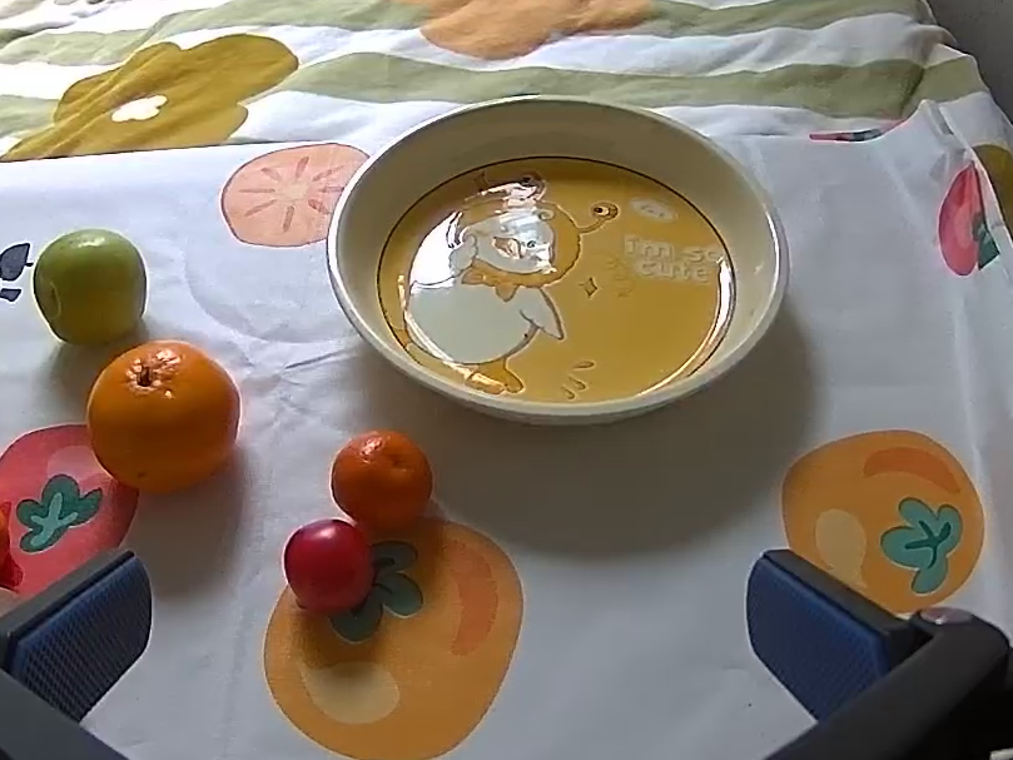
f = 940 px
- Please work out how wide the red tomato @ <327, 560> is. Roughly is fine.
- In reality, the red tomato @ <327, 560> is 31 millimeters wide.
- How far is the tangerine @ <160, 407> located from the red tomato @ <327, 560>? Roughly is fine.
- Measured point to point, the tangerine @ <160, 407> and the red tomato @ <327, 560> are 85 millimeters apart.
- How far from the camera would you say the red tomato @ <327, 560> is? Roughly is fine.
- From the viewpoint of this photo, the red tomato @ <327, 560> is 315 millimeters away.
